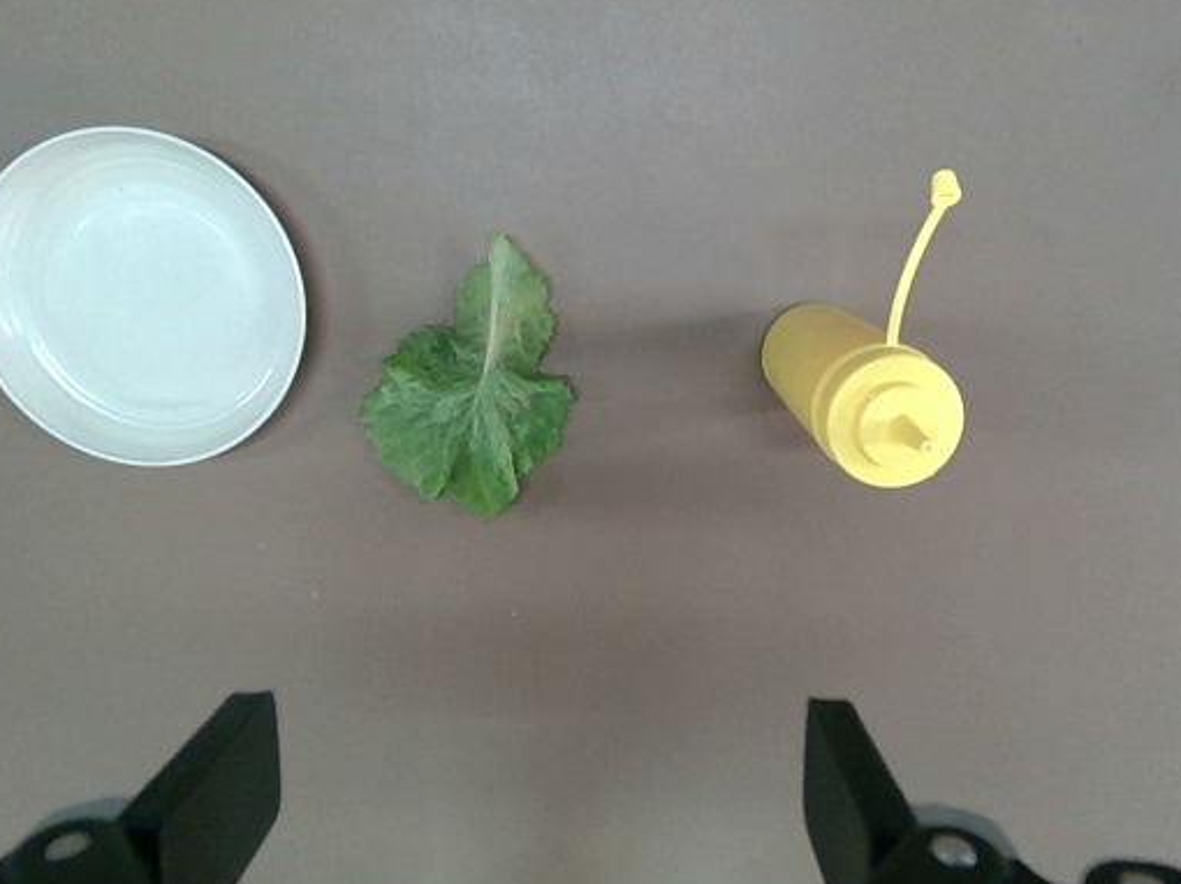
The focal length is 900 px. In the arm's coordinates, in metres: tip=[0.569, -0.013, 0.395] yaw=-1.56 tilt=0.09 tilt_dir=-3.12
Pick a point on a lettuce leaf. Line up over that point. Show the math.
Lettuce leaf: at (471, 392)
Spot straight below the gripper: (584, 358)
Error right in the image ≈ -0.069 m
Error up in the image ≈ -0.017 m
Image right, in the arm's axes = (cos(yaw), sin(yaw)) = (cos(-1.56), sin(-1.56)) = (0.011, -1.000)
Image up, in the arm's axes = (-sin(yaw), cos(yaw)) = (1.000, 0.011)
Move = error right × image right + error up × image up = -0.069 × (0.011, -1.000) + (-0.017) × (1.000, 0.011) = (-0.018, 0.069) m
Goal = tip + move = (0.569, -0.013) + (-0.018, 0.069) = (0.551, 0.056) m
Distance to move = √((-0.018)² + 0.069²) = 0.071 m
Lined up before the move (within 0.02 m)? 0.071 ≥ 0.02, so no
